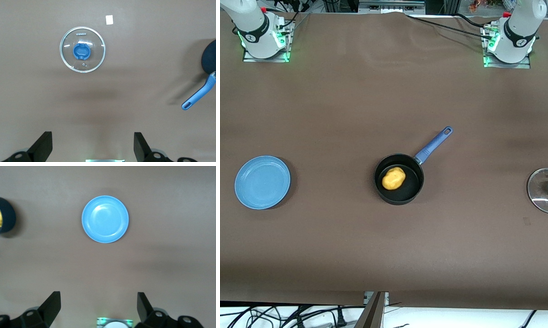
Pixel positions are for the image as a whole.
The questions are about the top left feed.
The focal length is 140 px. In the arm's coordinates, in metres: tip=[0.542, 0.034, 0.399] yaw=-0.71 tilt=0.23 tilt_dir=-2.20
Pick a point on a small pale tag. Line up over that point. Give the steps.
Small pale tag: at (109, 20)
Going straight down, the gripper lands at: (97, 66)
Offset right in the image ≈ 0.045 m
Offset up in the image ≈ 0.167 m
Image right, in the arm's axes = (cos(yaw), sin(yaw)) = (cos(-0.71), sin(-0.71)) = (0.758, -0.652)
Image up, in the arm's axes = (-sin(yaw), cos(yaw)) = (0.652, 0.758)
Move = offset right × image right + offset up × image up = 0.045 × (0.758, -0.652) + 0.167 × (0.652, 0.758) = (0.143, 0.097) m
New position = tip + move = (0.542, 0.034) + (0.143, 0.097) = (0.685, 0.131) m
Distance to move = √(0.143² + 0.097²) = 0.173 m
Lined up already (within 0.02 m)? 0.173 ≥ 0.02, so no
